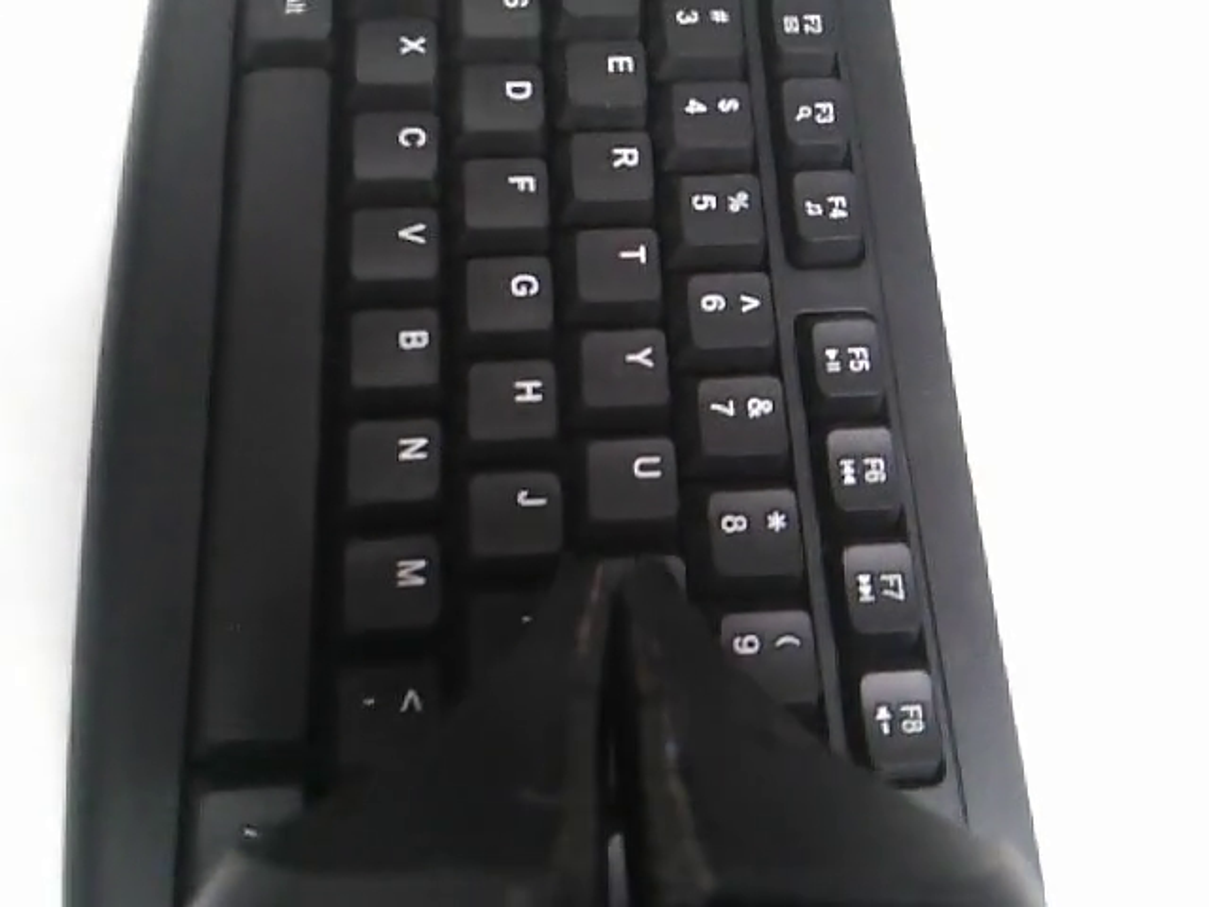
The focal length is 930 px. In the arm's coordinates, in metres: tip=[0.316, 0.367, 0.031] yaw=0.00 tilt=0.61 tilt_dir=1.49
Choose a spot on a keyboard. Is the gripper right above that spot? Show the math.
Keyboard: pixel (497, 284)
Where the gripper would land: (601, 674)
Error right in the image ≈ -0.018 m
Error up in the image ≈ 0.065 m
Image right, in the arm's axes = (cos(yaw), sin(yaw)) = (cos(0.00), sin(0.00)) = (1.000, 0.000)
Image up, in the arm's axes = (-sin(yaw), cos(yaw)) = (0.000, 1.000)
Move = error right × image right + error up × image up = -0.018 × (1.000, 0.000) + 0.065 × (0.000, 1.000) = (-0.018, 0.065) m
Goal = tip + move = (0.316, 0.367) + (-0.018, 0.065) = (0.298, 0.432) m
Length of the move = √((-0.018)² + 0.065²) = 0.067 m
Lined up (within 0.02 m)? 0.067 ≥ 0.02, so no
